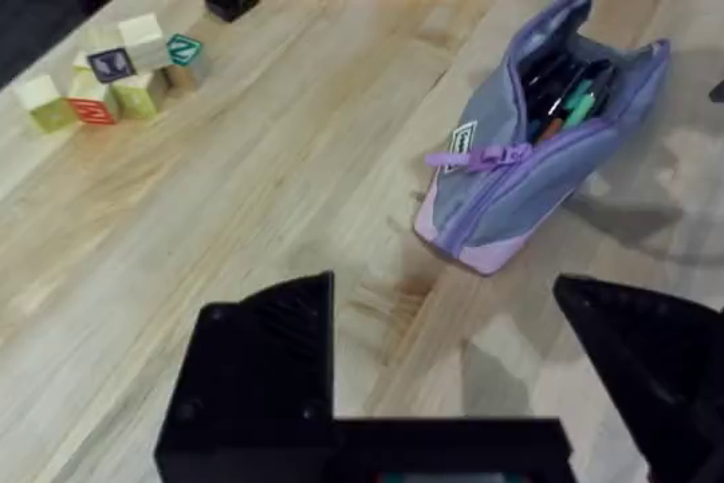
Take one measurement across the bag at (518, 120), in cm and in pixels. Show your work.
Actual size: about 9.6 cm
Edges: (477, 91), (590, 172)
Size in pixels = sqrt((590 - 477)^2 + (172 - 91)^2) = 139 px
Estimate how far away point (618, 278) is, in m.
0.363
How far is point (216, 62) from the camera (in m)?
0.446
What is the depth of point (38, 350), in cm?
33.2
